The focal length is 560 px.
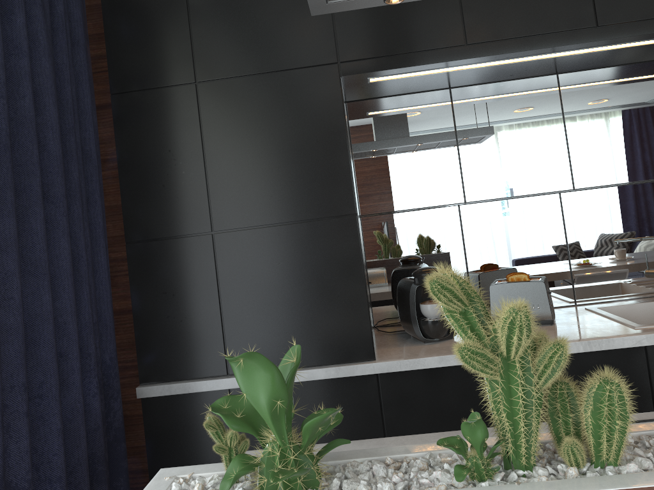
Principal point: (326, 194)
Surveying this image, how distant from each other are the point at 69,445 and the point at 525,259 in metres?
2.11

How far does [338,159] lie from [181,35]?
807mm

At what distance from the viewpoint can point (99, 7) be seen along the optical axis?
2304mm

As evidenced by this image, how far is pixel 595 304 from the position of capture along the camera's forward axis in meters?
2.72

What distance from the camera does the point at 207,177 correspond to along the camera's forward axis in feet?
7.34

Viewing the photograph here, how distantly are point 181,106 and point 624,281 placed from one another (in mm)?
2227

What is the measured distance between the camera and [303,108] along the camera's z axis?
2214mm

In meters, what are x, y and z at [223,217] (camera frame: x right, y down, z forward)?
(-0.41, 0.09, 2.22)

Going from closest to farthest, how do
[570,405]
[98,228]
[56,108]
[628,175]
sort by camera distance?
1. [570,405]
2. [56,108]
3. [98,228]
4. [628,175]

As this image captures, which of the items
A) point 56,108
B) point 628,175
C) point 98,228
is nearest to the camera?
point 56,108

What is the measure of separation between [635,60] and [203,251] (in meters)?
2.08

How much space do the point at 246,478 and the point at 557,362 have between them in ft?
1.46

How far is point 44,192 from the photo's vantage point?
6.00 feet

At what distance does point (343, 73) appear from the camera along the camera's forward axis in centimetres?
221

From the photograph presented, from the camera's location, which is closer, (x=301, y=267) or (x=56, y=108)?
(x=56, y=108)

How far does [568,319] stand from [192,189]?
170cm

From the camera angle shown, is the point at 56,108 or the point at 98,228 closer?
the point at 56,108

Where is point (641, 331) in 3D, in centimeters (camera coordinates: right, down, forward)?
(118, 51, 211)

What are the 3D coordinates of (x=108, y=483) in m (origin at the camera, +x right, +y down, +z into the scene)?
(-0.77, 1.02, 2.00)

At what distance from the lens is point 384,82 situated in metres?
2.40

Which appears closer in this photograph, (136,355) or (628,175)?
(136,355)

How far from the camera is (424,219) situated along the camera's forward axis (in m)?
2.83

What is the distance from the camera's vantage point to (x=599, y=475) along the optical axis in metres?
0.67
